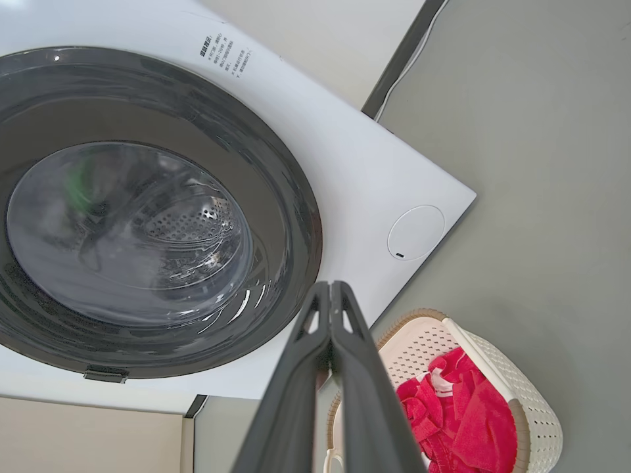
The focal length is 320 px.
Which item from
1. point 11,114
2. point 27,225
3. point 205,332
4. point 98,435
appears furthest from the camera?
point 98,435

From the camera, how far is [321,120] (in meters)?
0.426

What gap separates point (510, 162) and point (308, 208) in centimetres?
35.2

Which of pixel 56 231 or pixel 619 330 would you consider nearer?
pixel 619 330

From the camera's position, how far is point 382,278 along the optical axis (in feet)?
1.939

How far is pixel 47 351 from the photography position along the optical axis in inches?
18.29

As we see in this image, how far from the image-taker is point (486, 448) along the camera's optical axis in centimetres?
34.3

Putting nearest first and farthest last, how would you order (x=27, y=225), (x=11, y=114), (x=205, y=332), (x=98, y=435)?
(x=11, y=114) → (x=27, y=225) → (x=205, y=332) → (x=98, y=435)

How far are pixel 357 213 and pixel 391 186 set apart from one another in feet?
0.213

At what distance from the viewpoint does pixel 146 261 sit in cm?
49.9

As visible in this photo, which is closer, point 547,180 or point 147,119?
point 147,119

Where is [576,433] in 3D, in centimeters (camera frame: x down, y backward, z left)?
(21.7, -32.4, -28.9)

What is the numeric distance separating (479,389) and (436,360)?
103 millimetres

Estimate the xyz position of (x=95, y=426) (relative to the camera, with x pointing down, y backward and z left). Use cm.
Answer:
(77.7, -127.4, 90.1)

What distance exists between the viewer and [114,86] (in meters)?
0.329

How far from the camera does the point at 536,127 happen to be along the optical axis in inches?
20.21

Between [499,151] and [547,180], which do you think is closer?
[547,180]

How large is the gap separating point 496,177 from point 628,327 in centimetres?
30.3

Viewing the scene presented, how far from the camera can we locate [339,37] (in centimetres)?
87.7

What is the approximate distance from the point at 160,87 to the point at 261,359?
18.95 inches

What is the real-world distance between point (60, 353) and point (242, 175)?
387 mm

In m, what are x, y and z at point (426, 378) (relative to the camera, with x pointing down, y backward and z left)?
(0.213, -0.466, -0.166)

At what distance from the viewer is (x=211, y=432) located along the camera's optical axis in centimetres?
129.5
